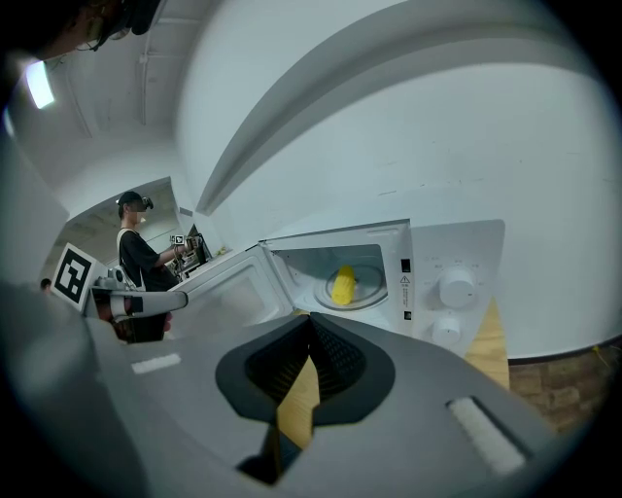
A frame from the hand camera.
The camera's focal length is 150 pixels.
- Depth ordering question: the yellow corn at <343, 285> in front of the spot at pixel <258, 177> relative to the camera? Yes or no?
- yes
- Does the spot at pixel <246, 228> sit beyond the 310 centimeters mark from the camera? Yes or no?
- no
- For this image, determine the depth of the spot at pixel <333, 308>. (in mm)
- 363 millimeters
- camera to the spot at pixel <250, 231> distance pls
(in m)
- 1.246 meters
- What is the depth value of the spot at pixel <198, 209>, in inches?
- 71.7 inches
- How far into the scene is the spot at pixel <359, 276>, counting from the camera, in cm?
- 44.2 centimeters
